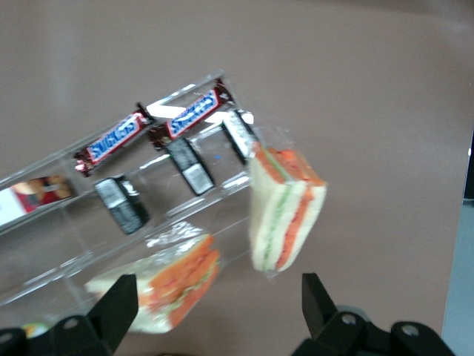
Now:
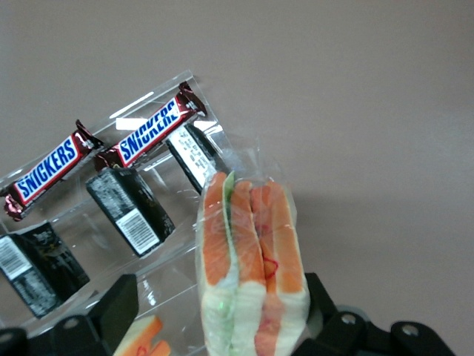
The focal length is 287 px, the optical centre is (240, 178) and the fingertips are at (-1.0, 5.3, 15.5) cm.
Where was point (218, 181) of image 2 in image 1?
[259, 146]
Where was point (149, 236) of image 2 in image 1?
[207, 182]
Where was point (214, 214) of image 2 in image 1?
[265, 160]
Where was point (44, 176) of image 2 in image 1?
[110, 143]
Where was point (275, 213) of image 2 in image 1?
[300, 160]
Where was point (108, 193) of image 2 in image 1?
[180, 153]
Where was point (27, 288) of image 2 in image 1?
[121, 214]
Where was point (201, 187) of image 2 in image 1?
[243, 151]
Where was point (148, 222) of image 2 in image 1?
[206, 173]
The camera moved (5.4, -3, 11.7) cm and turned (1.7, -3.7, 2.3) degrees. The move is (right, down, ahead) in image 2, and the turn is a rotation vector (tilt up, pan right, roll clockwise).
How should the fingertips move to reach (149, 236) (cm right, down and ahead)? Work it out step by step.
In image 1: (207, 182)
Lens distortion: small
Without the rotation = (207, 182) rotated by (-1.7, 3.7, -2.3) degrees = (226, 191)
Disparity in x = 226 − 149 = 77 px
Pixels from centre = 226 − 240 = -14 px
Depth = (focal length × move right − pixels from centre × move ahead) / disparity = (287 × 5.4 − (-14) × 11.7) / 77 = (1549.8 − (-163.8)) / 77 = 1713.6 / 77 = 22.3 cm
Right of the camera = (x − centre x) × depth / focal length = (149 − 240) × 22.3 / 287 = -7.1 cm
Down from the camera = (y − centre y) × depth / focal length = (236 − 178) × 22.3 / 287 = 4.5 cm
Offset = (right, down, depth) − fingertips = (-7.1, 4.5, 22.3) − (-1.0, 5.3, 15.5) = (-6.1, -0.8, 6.8) cm
Would the fingertips close on that exact spot? no
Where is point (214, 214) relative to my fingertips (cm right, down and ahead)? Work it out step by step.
In image 1: (265, 160)
Lens distortion: small
Without the rotation = (265, 160) rotated by (-1.7, 3.7, -2.3) degrees = (283, 167)
Disparity in x = 283 − 214 = 69 px
Pixels from centre = 283 − 240 = 43 px
Depth = (focal length × move right − pixels from centre × move ahead) / disparity = (287 × 5.4 − 43 × 11.7) / 69 = (1549.8 − 503.1) / 69 = 1046.7 / 69 = 15.2 cm
Right of the camera = (x − centre x) × depth / focal length = (214 − 240) × 15.2 / 287 = -1.4 cm
Down from the camera = (y − centre y) × depth / focal length = (214 − 178) × 15.2 / 287 = 1.9 cm
Offset = (right, down, depth) − fingertips = (-1.4, 1.9, 15.2) − (-1.0, 5.3, 15.5) = (-0.4, -3.4, -0.3) cm
Would the fingertips close on that exact spot? no
